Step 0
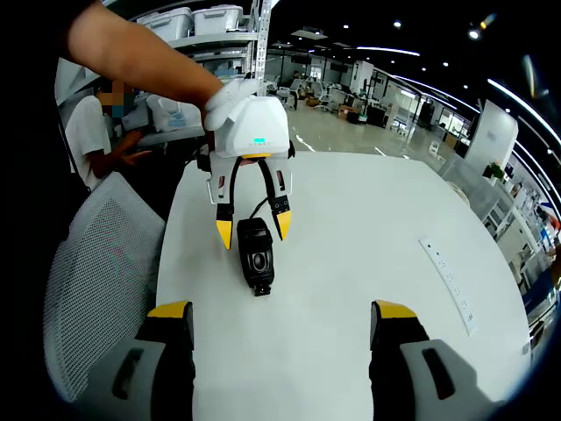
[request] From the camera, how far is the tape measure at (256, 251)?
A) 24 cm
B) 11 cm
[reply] A
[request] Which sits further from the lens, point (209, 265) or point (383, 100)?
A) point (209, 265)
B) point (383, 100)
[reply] B
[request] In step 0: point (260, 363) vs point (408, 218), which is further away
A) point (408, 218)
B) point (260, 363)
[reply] A
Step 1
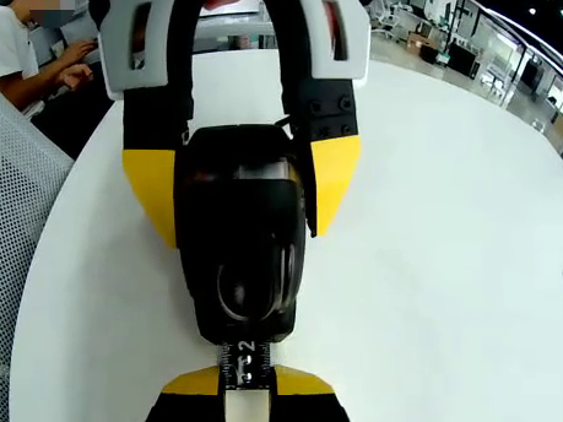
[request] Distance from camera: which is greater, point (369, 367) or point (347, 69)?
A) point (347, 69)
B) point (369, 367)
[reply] B
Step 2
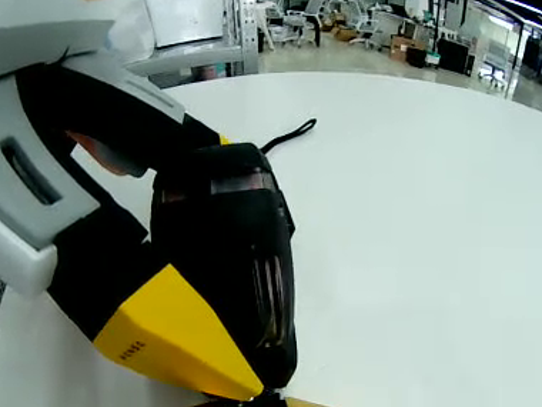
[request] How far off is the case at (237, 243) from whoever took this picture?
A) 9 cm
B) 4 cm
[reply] A
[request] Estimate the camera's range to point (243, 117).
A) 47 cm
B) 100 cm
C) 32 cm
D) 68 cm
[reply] C
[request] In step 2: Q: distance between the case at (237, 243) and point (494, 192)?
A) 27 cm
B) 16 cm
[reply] A
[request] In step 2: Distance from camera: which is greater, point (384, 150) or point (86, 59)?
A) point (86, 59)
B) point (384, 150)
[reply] B
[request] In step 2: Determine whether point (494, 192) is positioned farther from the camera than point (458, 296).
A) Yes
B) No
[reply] A
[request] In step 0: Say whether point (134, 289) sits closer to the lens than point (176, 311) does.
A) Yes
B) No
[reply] B
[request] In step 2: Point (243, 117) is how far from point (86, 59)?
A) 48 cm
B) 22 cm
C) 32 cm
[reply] B
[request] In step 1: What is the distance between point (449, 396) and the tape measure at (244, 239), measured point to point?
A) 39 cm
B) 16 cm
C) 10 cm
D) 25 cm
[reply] B
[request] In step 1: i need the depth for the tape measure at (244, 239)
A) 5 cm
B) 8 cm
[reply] B
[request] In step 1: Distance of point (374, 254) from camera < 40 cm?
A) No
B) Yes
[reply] B
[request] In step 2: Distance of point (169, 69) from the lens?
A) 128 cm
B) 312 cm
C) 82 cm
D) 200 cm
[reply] C
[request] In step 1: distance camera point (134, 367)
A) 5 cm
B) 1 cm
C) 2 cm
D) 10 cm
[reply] D
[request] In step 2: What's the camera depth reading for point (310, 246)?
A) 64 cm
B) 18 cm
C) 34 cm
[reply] B
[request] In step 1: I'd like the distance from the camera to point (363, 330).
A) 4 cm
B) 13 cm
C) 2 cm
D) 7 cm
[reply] B
